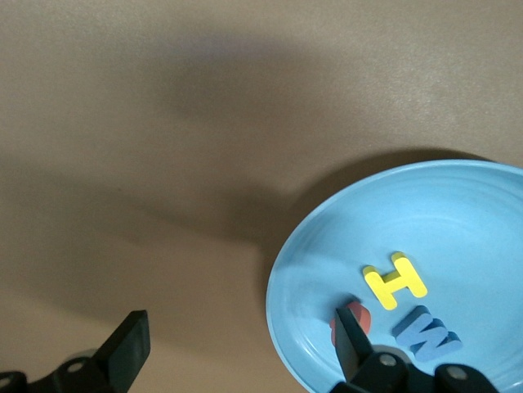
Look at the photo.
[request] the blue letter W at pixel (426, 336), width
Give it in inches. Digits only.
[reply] 1.4
